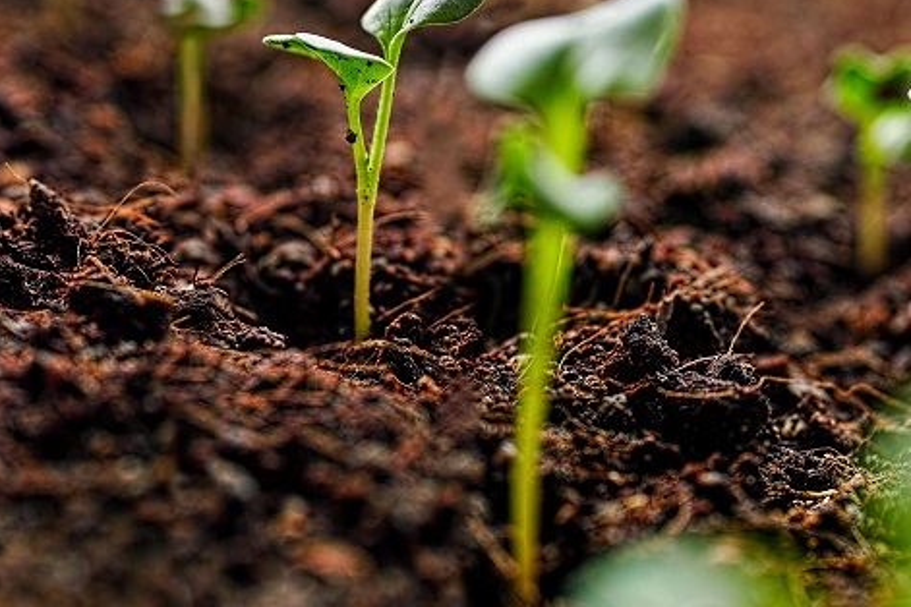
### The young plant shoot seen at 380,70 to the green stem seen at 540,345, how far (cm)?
around 3.4 centimeters

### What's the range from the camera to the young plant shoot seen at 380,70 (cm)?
around 18.2 centimeters

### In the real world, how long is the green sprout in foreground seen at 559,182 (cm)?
around 5.3 centimeters

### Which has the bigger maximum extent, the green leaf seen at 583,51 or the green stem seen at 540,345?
the green stem

